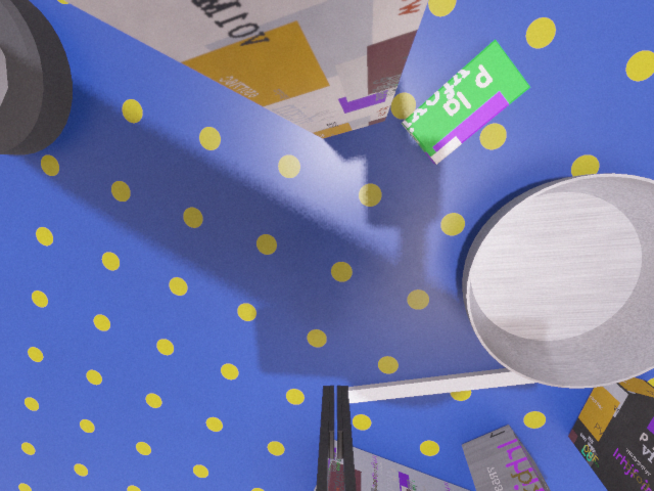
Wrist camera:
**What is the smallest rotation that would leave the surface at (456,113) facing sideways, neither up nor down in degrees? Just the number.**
90

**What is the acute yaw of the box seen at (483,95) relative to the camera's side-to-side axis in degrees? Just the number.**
41

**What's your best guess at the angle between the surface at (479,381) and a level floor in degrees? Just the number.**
2

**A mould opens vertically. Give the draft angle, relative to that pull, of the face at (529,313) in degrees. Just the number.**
90

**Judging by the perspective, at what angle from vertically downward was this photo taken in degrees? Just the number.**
16

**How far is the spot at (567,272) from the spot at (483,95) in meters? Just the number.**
0.10

